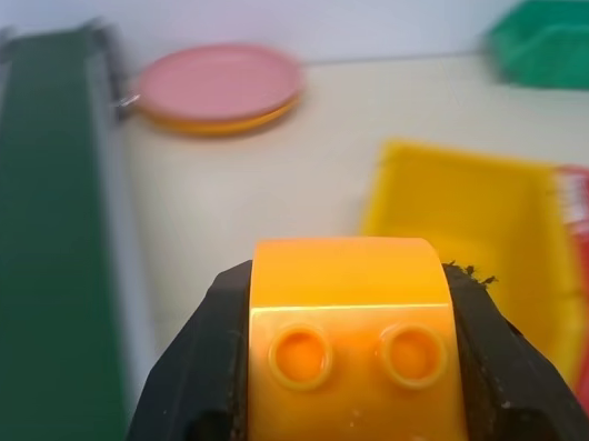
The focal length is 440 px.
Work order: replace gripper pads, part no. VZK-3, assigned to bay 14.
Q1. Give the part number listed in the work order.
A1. VZK-3

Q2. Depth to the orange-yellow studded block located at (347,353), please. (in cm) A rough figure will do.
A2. The orange-yellow studded block located at (347,353) appears at a camera distance of 7 centimeters.

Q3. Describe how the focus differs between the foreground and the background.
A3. The foreground is fairly sharp, while the background is blurred.

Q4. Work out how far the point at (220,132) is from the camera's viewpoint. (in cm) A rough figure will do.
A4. From the viewpoint of this photo, the point at (220,132) is 46 centimeters away.

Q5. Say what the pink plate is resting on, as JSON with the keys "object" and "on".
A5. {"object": "pink plate", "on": "orange plate"}

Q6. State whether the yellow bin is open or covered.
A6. Open

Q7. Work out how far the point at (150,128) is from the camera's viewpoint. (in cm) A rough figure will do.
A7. The z-distance from the camera to the point at (150,128) is 49 centimeters.

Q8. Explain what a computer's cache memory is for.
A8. It keeps frequently used data close to the processor so it can be reached faster.

